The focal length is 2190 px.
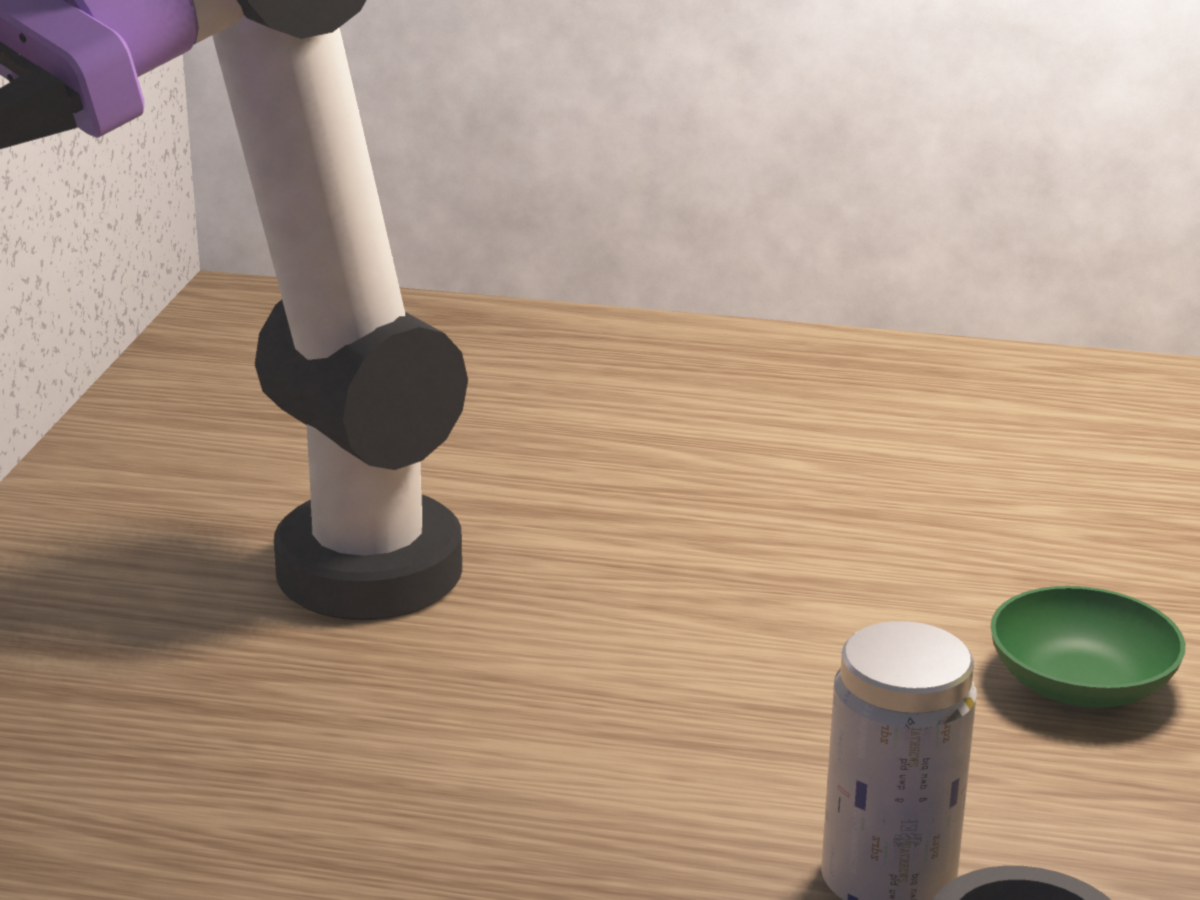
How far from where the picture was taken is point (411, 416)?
1.336 metres

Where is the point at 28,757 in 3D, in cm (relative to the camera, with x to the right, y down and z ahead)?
(-32.5, 17.5, 124.4)

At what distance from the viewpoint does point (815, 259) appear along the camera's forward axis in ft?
5.819

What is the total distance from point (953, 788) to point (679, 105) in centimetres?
79.0

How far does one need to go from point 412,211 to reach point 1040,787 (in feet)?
2.684

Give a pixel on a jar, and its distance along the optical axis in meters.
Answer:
(898,762), 1.075 meters

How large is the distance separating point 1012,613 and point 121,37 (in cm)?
63.2

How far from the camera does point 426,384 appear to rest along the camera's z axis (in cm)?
133.5

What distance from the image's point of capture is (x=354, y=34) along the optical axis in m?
1.764

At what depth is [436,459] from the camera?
157.6cm

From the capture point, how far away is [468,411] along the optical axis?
164.6 cm

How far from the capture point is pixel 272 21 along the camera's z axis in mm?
1176

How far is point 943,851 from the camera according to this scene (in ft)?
3.638

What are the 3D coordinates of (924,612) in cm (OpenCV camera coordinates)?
(20.7, 10.4, 139.4)

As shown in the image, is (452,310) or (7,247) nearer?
(7,247)

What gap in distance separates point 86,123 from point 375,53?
67.7 centimetres

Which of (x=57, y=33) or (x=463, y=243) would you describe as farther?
(x=463, y=243)

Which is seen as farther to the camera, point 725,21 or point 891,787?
point 725,21
